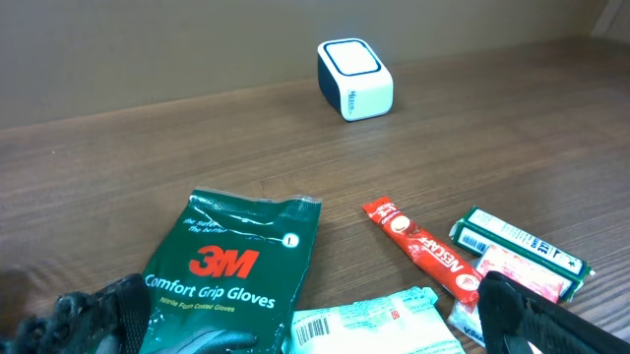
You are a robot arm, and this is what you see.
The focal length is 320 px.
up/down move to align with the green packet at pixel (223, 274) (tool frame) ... 0.108 metres down
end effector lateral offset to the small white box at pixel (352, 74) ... 0.053 metres to the right
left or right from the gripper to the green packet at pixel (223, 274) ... left
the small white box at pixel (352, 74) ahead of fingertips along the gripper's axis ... 0.415 metres
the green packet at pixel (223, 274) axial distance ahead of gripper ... 0.122 metres
